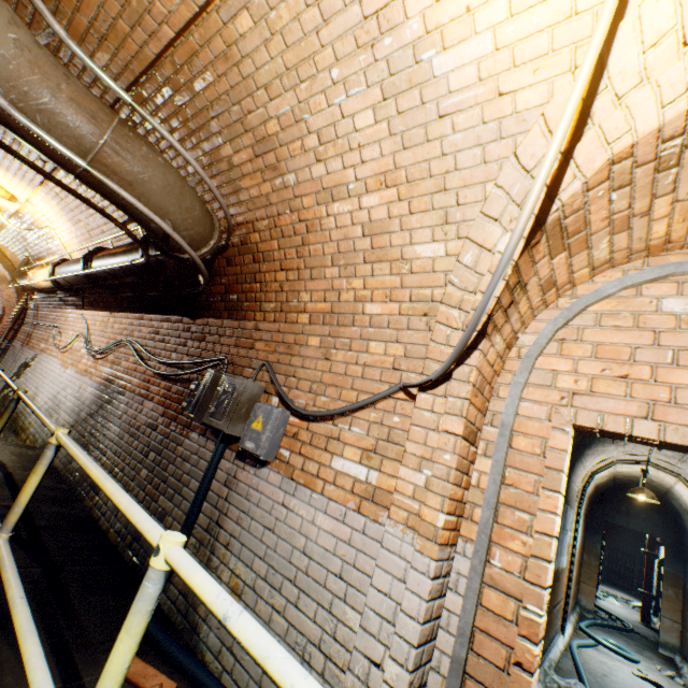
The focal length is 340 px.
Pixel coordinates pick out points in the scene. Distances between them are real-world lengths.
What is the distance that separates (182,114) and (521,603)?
411 cm

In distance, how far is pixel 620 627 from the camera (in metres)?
7.51

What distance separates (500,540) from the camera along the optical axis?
1.78 metres

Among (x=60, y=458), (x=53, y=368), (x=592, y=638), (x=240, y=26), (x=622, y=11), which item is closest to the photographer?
(x=622, y=11)

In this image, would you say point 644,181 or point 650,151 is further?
point 644,181

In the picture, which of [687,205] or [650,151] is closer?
[650,151]

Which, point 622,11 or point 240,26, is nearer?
point 622,11

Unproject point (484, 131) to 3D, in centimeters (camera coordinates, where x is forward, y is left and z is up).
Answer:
(179, -73, 110)

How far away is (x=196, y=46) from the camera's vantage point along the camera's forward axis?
2.42 meters

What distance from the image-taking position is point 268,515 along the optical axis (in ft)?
8.30

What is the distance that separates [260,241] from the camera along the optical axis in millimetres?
3197

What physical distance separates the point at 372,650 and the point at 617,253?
245 centimetres

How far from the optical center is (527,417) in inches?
76.6

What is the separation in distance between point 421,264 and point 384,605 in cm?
192

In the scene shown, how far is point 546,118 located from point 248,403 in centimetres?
271

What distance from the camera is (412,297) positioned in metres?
2.28

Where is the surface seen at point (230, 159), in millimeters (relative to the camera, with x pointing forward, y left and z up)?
(2988, 985, 1602)

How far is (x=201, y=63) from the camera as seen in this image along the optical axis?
250 cm

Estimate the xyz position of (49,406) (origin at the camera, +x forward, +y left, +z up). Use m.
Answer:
(6.44, 5.50, -1.18)

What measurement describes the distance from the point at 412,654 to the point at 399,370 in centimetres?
143

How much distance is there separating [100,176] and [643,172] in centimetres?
271

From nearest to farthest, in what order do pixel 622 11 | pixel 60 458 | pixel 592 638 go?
pixel 622 11, pixel 60 458, pixel 592 638

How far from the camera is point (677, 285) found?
5.94ft
